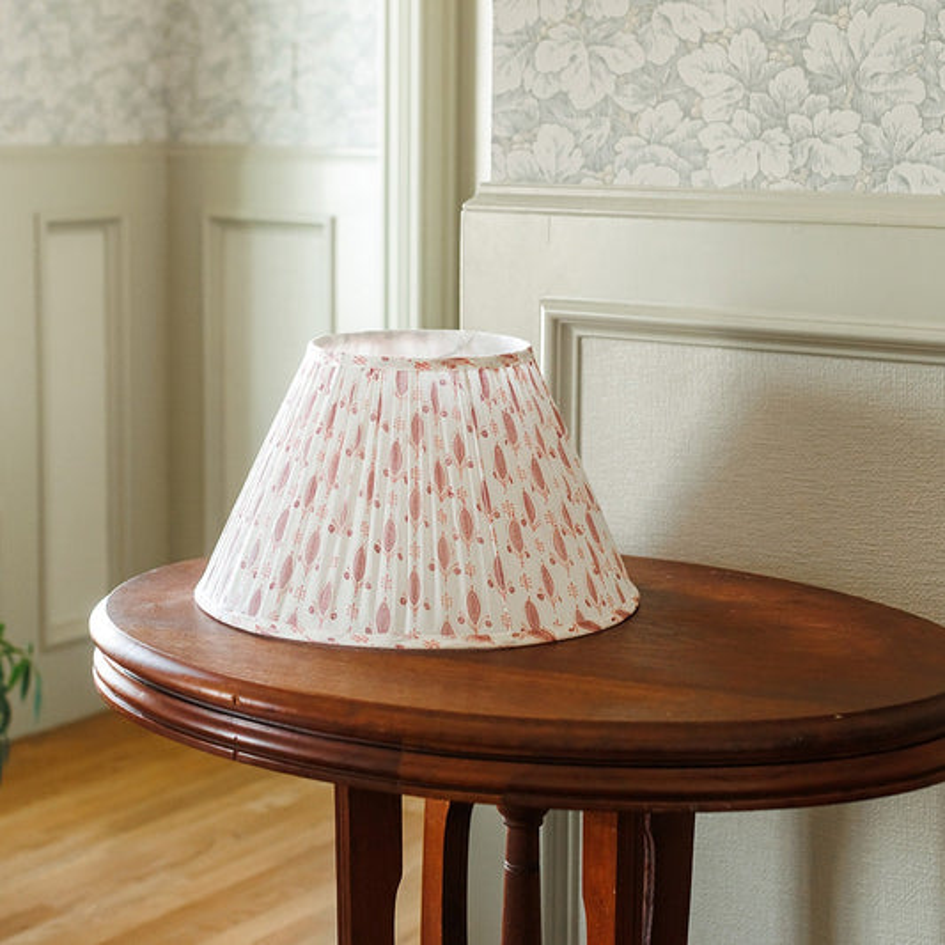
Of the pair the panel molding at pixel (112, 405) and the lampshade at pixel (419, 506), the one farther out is the panel molding.
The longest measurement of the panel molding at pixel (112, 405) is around 0.67 metres.
